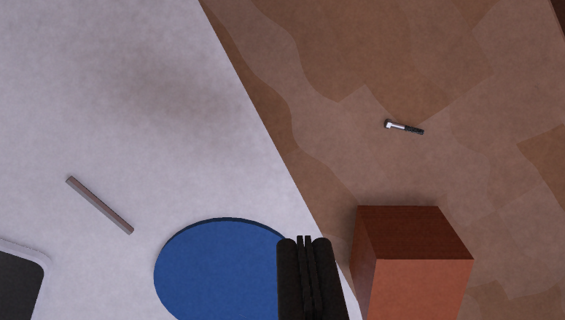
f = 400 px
Determine the distance from the bolt at [402, 127] to the coaster at [221, 276]. [cm] Answer: 14.1 centimetres
Determine the distance from point [147, 273] to the cube at [407, 267]. [cm] Answer: 15.8 centimetres
Determine the distance from point [219, 14] to point [220, 294]. [cm] Answer: 16.9 centimetres
Determine the distance from point [496, 314] to point [461, 186]. [cm] Answer: 11.2 centimetres
Determine the distance from point [353, 107] to point [343, 195]. [cm] Answer: 5.3 centimetres
Estimate the distance from the camera to the bolt at [402, 127]. [cm] Answer: 20.8 centimetres
Which is nearer to the camera, would you say: the coaster at [221, 276] or the cube at [407, 267]? Answer: The cube
Camera-to-point [147, 273] range? [cm] Answer: 25.1 centimetres
